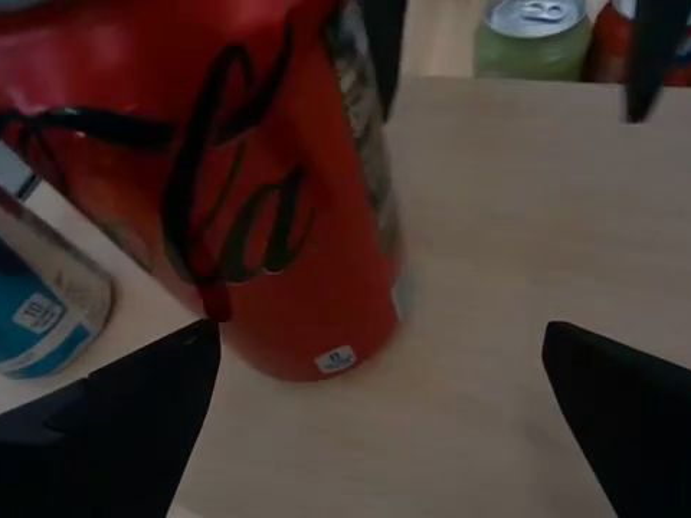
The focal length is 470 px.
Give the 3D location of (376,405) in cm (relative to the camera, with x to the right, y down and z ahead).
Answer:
(0.9, 4.4, 13.9)

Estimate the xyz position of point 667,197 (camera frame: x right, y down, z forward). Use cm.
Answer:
(10.8, -2.0, 15.5)

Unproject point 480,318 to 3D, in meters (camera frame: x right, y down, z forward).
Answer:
(0.042, 0.019, 0.146)

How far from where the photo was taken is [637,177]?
0.531 feet

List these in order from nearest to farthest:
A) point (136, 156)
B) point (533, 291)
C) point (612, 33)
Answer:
point (136, 156) → point (533, 291) → point (612, 33)

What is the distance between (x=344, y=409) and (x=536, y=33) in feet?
0.750

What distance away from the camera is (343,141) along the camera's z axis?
0.085 meters

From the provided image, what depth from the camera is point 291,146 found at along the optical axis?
7.8 centimetres

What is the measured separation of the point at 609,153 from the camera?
17.0cm

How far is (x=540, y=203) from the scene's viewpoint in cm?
16.5

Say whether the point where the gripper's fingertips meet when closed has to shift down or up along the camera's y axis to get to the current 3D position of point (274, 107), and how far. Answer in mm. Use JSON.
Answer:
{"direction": "up", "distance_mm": 43}

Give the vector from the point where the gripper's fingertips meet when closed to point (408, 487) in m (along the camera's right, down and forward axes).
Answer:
(0.007, 0.042, 0.016)

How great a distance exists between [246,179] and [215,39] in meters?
0.023

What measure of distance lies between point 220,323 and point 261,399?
0.156 ft

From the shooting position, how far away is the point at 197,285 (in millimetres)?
97

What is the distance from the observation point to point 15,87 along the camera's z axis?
0.065 m

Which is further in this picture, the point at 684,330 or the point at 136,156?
the point at 684,330

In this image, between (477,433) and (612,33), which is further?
(612,33)

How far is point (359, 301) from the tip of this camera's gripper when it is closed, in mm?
14

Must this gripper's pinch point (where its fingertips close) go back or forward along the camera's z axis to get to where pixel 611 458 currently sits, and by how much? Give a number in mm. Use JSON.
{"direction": "back", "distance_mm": 24}

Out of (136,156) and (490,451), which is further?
(490,451)

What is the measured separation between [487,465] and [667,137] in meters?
0.134

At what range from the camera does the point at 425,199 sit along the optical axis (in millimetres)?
176

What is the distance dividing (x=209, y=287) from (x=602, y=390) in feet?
0.261

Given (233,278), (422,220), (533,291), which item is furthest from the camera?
(422,220)

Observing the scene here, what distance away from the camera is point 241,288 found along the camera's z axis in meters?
0.099

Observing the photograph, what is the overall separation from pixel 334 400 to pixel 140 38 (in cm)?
11.2
